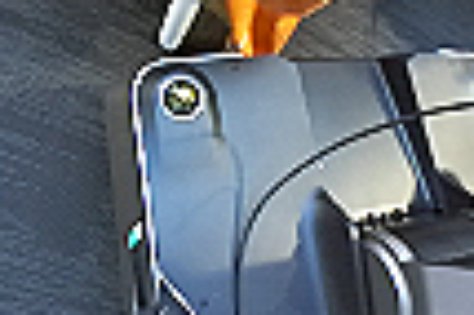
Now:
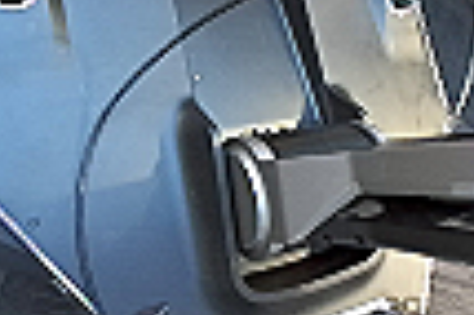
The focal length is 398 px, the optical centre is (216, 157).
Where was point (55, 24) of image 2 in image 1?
[213, 125]
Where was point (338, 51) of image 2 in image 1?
[447, 137]
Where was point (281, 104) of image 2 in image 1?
[394, 188]
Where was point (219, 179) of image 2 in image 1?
[355, 267]
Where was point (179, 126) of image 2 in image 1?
[314, 215]
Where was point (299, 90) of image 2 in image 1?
[409, 175]
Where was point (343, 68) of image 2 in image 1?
[451, 153]
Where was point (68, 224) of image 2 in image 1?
[229, 304]
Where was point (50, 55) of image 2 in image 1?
[213, 157]
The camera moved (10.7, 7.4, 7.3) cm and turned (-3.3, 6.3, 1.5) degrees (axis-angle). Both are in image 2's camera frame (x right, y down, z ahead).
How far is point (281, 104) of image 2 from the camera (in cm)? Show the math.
In image 1: (394, 188)
Lens distortion: small
Corrected for the turn = (394, 188) rotated by (3.3, -6.3, -1.5) degrees = (344, 160)
Disparity in x = 344 − 281 = 63 px
Pixels from centre = 344 − 216 = 128 px
Depth = (focal length × move right − pixels from centre × move ahead) ÷ disparity = (398 × 10.7 − 128 × 7.3) ÷ 63 = (4258.6 − 934.4) ÷ 63 = 3324.2 ÷ 63 = 52.8 cm
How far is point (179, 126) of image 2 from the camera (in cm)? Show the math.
In image 1: (314, 215)
Lens distortion: small
Corrected for the turn = (314, 215) rotated by (3.3, -6.3, -1.5) degrees = (269, 189)
Disparity in x = 269 − 179 = 90 px
Pixels from centre = 269 − 216 = 53 px
Depth = (focal length × move right − pixels from centre × move ahead) ÷ disparity = (398 × 10.7 − 53 × 7.3) ÷ 90 = (4258.6 − 386.9) ÷ 90 = 3871.7 ÷ 90 = 43.0 cm
